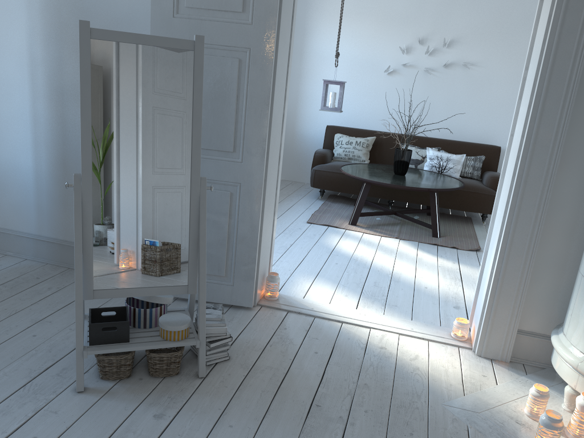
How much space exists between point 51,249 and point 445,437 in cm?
270

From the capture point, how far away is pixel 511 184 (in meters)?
2.56

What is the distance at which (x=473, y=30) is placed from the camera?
599cm

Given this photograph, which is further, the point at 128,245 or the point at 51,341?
the point at 51,341

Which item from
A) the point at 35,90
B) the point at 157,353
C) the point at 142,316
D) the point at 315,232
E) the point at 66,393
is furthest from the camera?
the point at 315,232

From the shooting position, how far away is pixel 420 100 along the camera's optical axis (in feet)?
20.8

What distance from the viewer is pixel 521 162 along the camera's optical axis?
2492mm

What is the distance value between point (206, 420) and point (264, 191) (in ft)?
4.35

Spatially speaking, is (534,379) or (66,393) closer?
(66,393)

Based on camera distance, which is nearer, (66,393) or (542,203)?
(66,393)

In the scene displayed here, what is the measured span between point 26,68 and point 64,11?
447 mm

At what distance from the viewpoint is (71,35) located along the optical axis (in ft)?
9.82

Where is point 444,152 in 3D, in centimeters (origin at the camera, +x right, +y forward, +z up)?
(183, 605, 91)

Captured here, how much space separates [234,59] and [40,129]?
1434 mm

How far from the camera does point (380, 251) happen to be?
4408 millimetres

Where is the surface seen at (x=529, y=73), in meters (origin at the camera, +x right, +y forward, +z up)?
(1.20, 2.56, 0.78)

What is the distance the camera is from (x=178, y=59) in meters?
2.12

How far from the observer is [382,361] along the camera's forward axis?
2.63 metres

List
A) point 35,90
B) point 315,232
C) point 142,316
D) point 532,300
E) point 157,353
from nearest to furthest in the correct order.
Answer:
point 142,316, point 157,353, point 532,300, point 35,90, point 315,232

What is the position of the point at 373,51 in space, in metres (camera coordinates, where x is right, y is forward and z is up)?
(1.02, 6.33, 2.21)

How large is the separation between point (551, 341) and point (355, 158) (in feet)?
13.2

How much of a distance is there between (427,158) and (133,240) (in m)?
4.50

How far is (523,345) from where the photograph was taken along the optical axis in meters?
2.75
